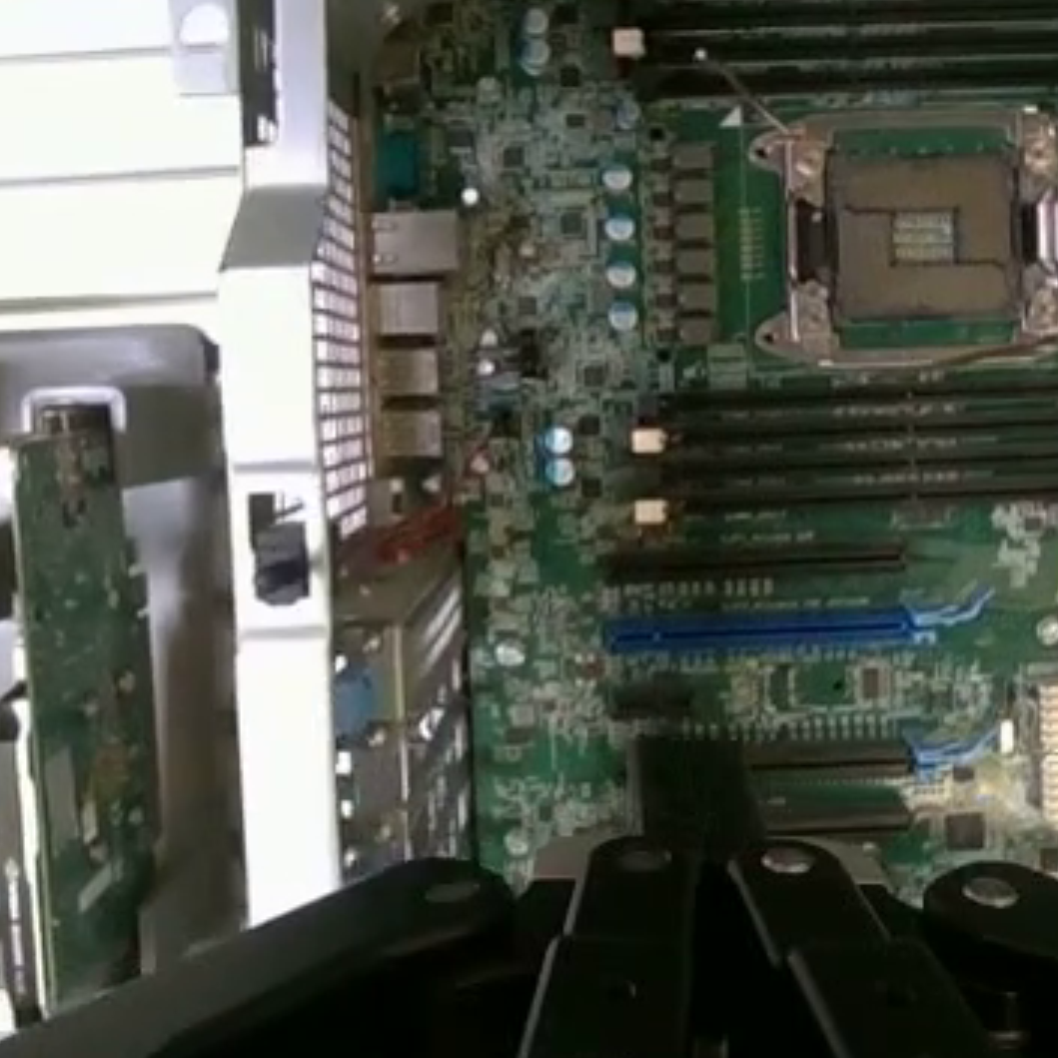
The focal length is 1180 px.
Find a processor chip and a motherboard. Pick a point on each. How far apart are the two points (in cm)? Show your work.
Processor chip: pixel (921, 226), depth ≈ 35.4 cm
Motherboard: pixel (894, 388), depth ≈ 35.4 cm
Offset in the image plane ≈ 4.9 cm
Depth offset = 35.4 - 35.4 = 0.0 cm
Total distance = √(offset in the image plane² + depth offset²) = √(4.9² + 0.0²) = 4.9 cm
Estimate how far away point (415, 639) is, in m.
0.269
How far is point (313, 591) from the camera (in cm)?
20.9
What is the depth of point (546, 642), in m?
0.360
